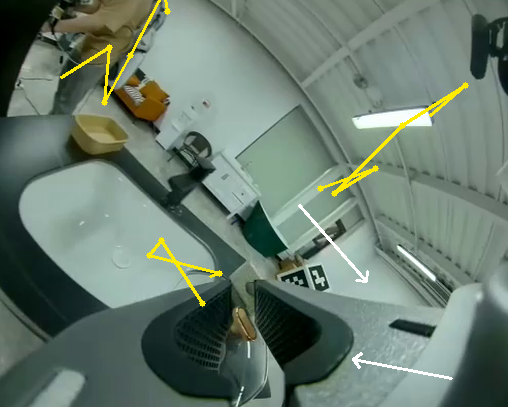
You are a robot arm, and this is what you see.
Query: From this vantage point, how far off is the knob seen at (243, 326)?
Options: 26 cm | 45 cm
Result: 26 cm
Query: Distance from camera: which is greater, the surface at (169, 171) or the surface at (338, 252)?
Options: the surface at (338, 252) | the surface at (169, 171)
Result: the surface at (338, 252)
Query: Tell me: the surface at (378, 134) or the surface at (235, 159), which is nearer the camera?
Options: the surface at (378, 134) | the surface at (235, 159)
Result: the surface at (378, 134)
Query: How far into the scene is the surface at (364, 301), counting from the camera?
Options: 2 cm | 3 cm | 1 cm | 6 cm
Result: 6 cm
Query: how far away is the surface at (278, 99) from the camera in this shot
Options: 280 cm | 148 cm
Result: 280 cm
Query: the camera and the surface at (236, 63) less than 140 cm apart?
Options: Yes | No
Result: No
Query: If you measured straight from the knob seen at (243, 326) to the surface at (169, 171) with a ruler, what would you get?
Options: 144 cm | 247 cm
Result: 247 cm
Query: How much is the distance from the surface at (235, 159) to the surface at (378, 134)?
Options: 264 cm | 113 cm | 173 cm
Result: 264 cm
